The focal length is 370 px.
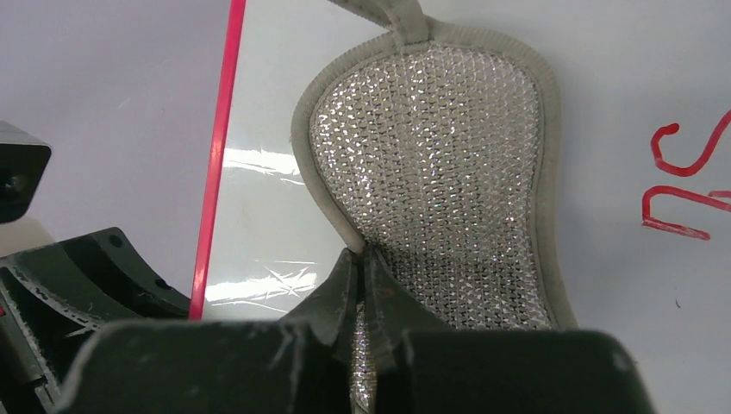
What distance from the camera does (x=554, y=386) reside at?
0.030m

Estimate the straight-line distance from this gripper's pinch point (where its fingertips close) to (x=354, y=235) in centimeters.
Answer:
1.2

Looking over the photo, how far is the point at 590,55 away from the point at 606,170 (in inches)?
1.80

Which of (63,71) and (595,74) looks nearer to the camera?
(595,74)

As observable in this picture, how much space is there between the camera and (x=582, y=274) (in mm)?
155

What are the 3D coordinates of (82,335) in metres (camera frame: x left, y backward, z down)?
(0.116, -0.151, 0.051)

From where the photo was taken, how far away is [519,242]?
0.134 meters

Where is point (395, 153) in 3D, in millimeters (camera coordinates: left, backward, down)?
(-10, -131, -20)

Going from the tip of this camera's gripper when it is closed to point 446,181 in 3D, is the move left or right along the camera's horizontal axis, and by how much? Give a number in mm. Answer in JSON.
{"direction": "right", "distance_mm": 29}

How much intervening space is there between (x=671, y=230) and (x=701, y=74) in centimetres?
6.1

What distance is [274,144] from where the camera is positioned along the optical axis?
0.159 metres

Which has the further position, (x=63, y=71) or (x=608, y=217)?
(x=63, y=71)

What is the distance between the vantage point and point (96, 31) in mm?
443

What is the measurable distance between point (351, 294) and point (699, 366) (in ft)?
0.510

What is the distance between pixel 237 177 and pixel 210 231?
0.028 metres

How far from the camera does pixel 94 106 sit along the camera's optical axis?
461mm

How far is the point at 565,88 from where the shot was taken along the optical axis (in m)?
0.148

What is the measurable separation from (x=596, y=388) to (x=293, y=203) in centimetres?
14.1

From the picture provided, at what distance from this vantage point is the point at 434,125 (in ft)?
0.415

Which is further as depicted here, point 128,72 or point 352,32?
point 128,72

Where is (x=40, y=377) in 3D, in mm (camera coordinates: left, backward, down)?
(126, -142, 64)

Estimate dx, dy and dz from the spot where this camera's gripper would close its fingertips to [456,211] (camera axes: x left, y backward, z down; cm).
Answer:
(-3.4, 1.6, -1.7)

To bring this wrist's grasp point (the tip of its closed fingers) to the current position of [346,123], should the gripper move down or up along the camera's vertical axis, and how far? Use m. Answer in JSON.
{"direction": "up", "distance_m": 0.048}

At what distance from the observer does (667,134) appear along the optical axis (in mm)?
145

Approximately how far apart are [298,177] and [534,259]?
9.8 centimetres
